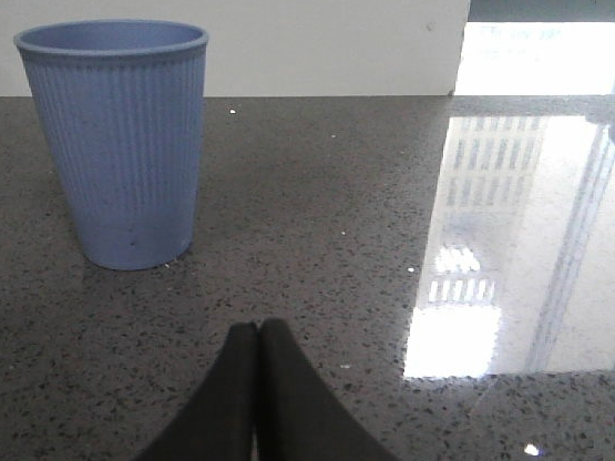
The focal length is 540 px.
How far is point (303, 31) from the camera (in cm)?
51.8
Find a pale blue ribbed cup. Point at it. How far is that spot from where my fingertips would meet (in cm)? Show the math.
Where the fingertips would meet: at (267, 361), depth: about 11.7 cm
Pale blue ribbed cup: at (116, 143), depth: about 21.9 cm
Forward = object depth - fingertip depth = 21.9 - 11.7 = 10.2 cm
Right of the fingertips: about -6.0 cm
Down from the fingertips: about -6.0 cm
Straight-line distance = sqrt(forward^2 + right^2 + down^2) = sqrt(10.2^2 + (-6.0)^2 + (-6.0)^2) = 13.3 cm
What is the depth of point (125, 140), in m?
0.219
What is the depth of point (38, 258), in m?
0.276
